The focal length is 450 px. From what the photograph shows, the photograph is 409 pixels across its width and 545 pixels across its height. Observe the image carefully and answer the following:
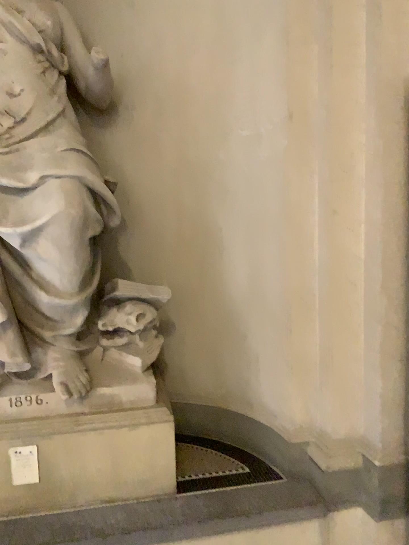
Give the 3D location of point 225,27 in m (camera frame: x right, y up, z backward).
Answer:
(0.14, 1.63, -3.04)

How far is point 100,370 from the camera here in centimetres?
265

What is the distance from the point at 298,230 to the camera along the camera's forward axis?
272cm

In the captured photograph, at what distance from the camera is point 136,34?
330 cm

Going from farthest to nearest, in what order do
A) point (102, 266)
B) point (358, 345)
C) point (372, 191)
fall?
point (102, 266) > point (358, 345) > point (372, 191)

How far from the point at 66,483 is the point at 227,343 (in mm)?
1352

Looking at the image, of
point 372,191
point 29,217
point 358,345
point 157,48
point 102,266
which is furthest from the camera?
point 157,48

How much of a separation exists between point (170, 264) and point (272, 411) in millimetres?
1269

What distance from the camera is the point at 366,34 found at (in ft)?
7.94

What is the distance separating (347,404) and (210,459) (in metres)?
0.99

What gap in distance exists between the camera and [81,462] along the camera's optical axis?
2490 millimetres

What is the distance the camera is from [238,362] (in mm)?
3184

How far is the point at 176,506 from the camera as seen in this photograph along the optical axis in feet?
8.05

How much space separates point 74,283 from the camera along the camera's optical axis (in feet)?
7.88

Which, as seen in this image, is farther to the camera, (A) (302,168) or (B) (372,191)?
(A) (302,168)

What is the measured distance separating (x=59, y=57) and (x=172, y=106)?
2.68 ft

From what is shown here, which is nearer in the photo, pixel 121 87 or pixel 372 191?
pixel 372 191

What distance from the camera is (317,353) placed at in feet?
9.04

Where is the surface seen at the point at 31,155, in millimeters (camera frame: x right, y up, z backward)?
(-909, 606, -2383)

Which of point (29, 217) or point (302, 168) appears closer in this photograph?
point (29, 217)

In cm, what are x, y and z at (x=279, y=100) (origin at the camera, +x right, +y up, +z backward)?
(43, 100, -265)

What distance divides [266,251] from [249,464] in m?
1.37

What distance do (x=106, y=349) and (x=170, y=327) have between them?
58 cm
